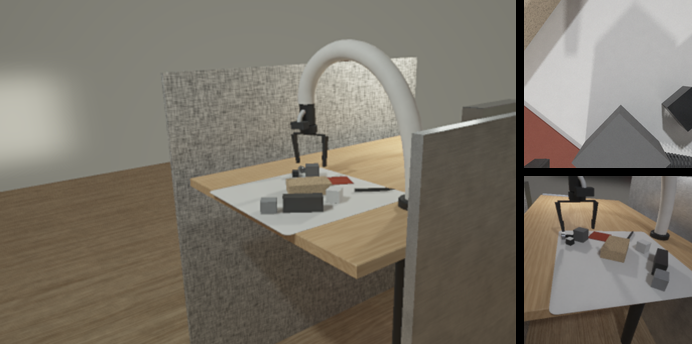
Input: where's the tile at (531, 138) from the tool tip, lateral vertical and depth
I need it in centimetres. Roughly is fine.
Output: Left: 8 cm, up: 1 cm, forward: 4 cm.
